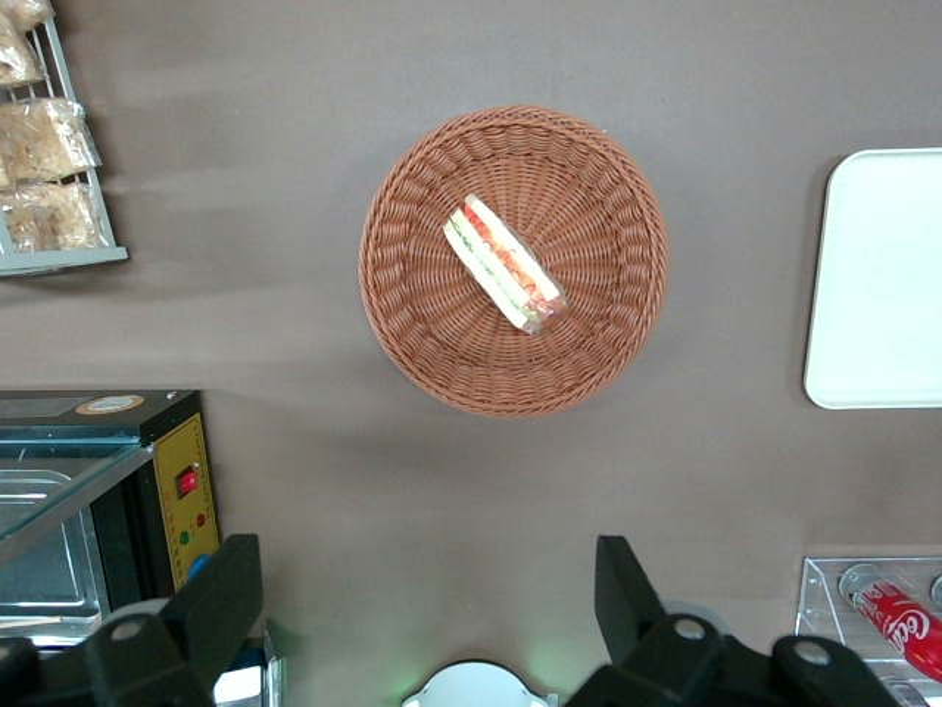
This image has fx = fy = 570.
Please determine the vector pointing from the gripper's fingertips to the sandwich, with components in metres along the camera axes (x right, y down, z forward).
Answer:
(0.038, -0.136, 0.341)
